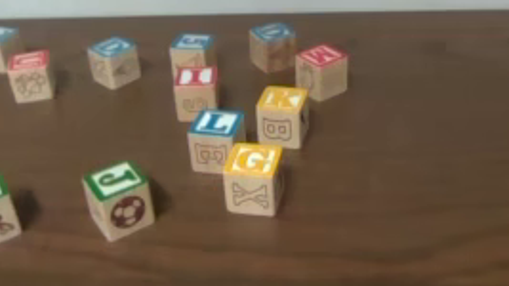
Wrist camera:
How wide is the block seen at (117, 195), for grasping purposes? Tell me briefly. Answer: Just about 1.3in.
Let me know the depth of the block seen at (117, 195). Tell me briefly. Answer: The camera is 13.5in from the block seen at (117, 195).
